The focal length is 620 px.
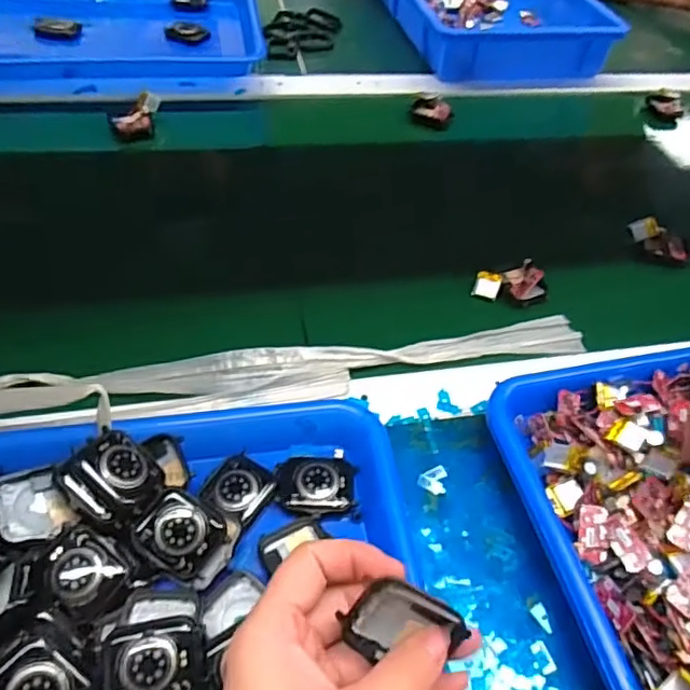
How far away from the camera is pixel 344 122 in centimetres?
68.7

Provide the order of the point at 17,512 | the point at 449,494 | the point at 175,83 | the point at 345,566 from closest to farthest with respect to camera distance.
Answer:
the point at 345,566 → the point at 17,512 → the point at 449,494 → the point at 175,83

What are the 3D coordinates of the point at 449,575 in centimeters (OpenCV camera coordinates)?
(5.9, 13.0, 34.4)

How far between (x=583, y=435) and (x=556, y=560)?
0.086m

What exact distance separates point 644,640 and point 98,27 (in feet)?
2.568

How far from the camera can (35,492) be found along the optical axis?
33.5 cm

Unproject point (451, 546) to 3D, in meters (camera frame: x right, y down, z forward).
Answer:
(0.063, 0.118, 0.357)

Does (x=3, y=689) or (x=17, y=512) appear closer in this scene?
(x=3, y=689)

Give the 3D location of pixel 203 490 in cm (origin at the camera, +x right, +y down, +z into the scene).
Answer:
(-8.1, 8.3, 35.6)

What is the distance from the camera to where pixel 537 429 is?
388mm

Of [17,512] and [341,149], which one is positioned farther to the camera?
[341,149]

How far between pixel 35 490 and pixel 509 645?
0.876ft

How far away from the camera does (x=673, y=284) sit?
1301 millimetres

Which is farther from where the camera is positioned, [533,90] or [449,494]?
[533,90]

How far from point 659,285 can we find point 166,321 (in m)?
1.038

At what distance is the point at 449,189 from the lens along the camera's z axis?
4.252 feet

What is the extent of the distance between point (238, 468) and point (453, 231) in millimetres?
1087

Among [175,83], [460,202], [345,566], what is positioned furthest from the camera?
[460,202]

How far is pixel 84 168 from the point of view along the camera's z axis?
991mm

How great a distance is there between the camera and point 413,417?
413 millimetres

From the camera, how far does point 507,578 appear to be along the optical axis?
347 millimetres

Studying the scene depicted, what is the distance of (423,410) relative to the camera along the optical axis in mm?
417

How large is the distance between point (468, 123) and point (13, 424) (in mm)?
547
